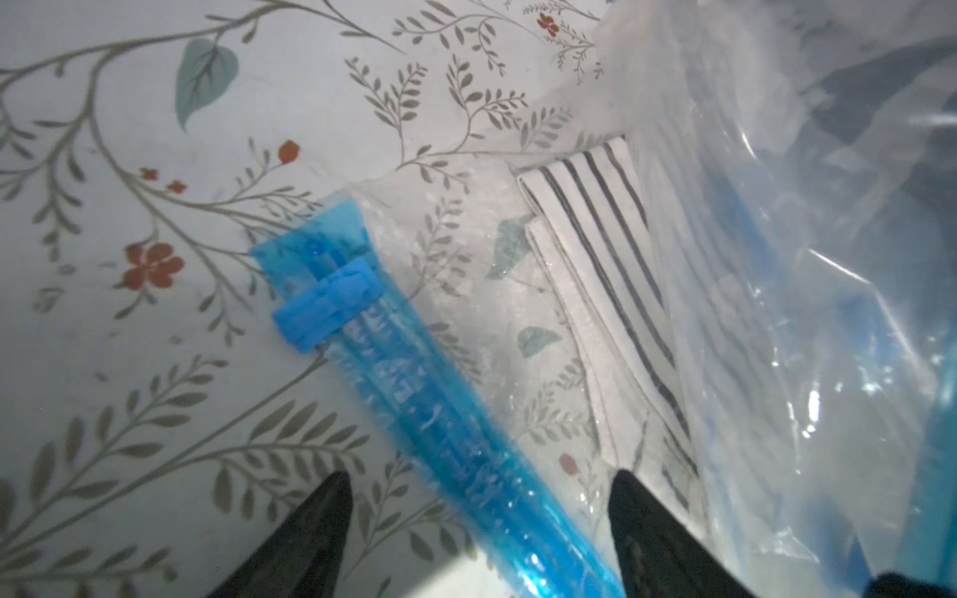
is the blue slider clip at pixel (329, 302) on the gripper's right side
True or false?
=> false
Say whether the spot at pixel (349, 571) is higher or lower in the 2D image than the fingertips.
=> lower
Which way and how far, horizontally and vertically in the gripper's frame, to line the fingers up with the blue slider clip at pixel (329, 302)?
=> 1.8 inches to the left; 1.6 inches up
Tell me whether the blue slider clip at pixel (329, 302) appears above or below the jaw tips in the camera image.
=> above
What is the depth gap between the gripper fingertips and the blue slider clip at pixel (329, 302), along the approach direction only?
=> 1.1 inches
